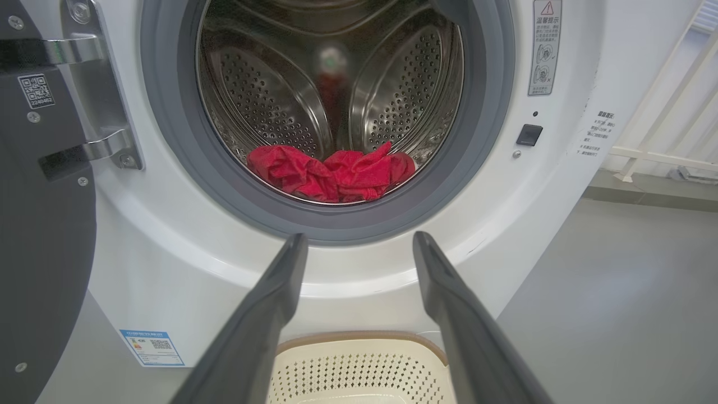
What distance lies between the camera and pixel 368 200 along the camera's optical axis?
364 mm

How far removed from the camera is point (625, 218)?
123.7 centimetres

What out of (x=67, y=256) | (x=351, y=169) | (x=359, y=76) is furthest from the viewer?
(x=359, y=76)

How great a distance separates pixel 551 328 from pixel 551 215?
1.795 feet

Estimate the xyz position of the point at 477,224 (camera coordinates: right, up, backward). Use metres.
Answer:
(0.145, -0.010, -0.337)

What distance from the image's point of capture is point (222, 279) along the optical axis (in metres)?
0.328

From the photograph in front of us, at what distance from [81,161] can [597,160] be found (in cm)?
46.5

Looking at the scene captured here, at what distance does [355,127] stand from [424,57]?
18.0cm

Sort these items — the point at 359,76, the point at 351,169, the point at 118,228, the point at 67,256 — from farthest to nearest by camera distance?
the point at 359,76, the point at 351,169, the point at 118,228, the point at 67,256

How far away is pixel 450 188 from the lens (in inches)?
12.20

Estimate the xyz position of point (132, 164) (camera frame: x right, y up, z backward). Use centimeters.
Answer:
(-21.5, 4.9, -24.9)

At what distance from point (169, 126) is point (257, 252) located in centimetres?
16.8

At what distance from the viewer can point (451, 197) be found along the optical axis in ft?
1.050

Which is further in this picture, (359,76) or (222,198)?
(359,76)

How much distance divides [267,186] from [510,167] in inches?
11.31

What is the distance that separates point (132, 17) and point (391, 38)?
1.368 feet

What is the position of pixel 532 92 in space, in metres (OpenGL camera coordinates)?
(0.160, 0.116, -0.249)

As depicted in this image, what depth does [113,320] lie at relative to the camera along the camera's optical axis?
1.143 feet

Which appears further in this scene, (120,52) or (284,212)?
(284,212)

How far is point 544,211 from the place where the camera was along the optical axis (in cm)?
30.5

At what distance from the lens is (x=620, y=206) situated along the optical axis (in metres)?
1.308

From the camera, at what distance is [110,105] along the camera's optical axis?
216 mm

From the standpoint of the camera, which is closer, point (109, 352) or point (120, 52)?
point (120, 52)
